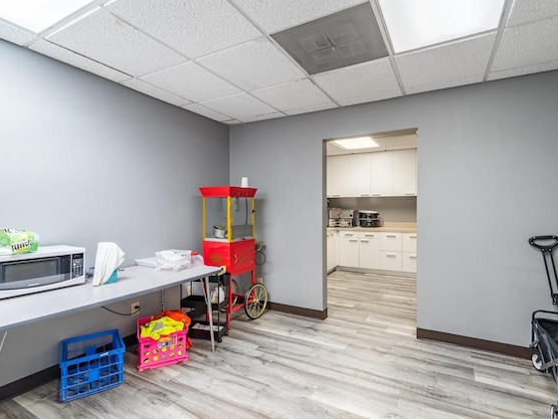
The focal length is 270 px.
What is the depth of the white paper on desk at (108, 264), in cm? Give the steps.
Opposite edges: (111, 241), (105, 284)
Physical size ~ 32.4 cm
Size in the image = sqrt((111 - 105)**2 + (284 - 241)**2) = 43 px
Distance from the camera = focal length * physical size / size in the image = 270 * 32.4 / 43 = 203.4 cm
